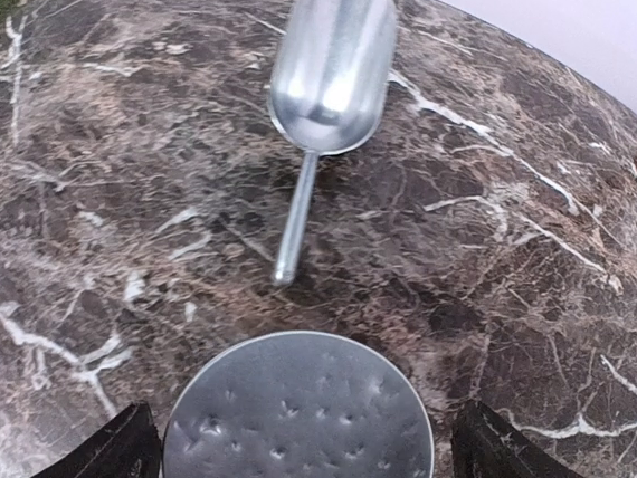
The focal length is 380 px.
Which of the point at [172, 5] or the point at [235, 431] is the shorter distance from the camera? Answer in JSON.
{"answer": "point at [235, 431]"}
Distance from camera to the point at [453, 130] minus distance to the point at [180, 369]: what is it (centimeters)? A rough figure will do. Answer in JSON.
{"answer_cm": 8}
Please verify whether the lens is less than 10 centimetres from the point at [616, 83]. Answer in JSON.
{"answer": false}
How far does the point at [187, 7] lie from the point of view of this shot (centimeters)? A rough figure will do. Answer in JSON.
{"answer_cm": 25}
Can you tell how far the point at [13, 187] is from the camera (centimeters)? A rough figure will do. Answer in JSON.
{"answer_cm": 18}
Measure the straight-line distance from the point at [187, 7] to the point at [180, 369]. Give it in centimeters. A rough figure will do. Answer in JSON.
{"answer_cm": 26}
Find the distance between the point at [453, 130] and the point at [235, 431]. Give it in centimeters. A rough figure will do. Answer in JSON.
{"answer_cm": 22}
